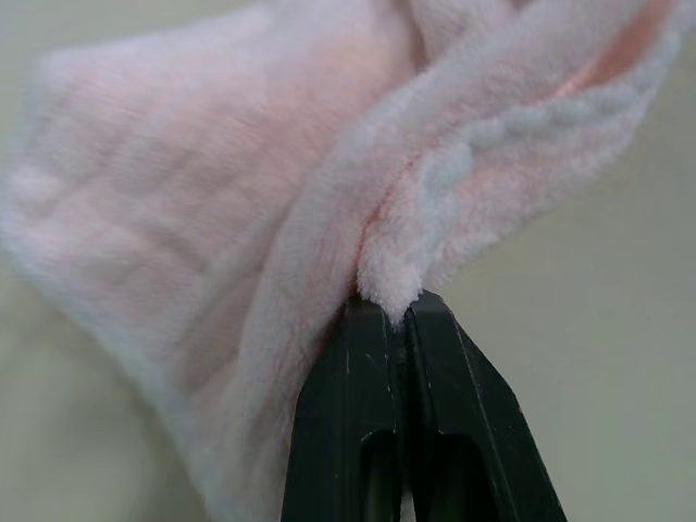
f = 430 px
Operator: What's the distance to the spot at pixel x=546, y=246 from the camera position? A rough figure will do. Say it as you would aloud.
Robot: One hundred one millimetres.
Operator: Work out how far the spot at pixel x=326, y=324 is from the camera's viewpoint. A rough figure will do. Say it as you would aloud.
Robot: Eighty-one millimetres.
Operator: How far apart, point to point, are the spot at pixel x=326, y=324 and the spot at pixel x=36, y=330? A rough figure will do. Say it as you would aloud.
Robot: Ninety-four millimetres.
